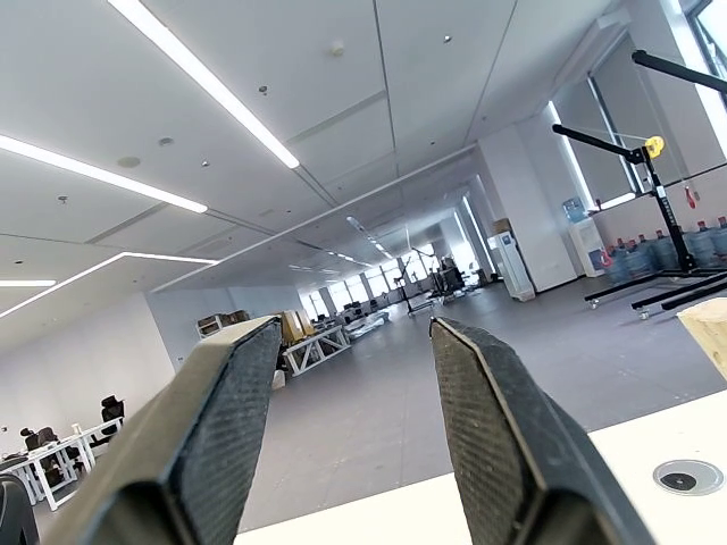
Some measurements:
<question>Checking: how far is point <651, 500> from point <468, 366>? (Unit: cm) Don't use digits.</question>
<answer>Forty-three centimetres</answer>
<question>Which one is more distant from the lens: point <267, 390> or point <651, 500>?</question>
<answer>Point <651, 500></answer>
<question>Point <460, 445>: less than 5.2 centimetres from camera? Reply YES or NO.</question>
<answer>NO</answer>
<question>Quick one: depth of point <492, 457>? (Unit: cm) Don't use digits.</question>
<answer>Six centimetres</answer>
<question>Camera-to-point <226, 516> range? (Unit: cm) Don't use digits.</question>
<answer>Seven centimetres</answer>
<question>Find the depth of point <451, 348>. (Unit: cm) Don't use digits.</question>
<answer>Eight centimetres</answer>
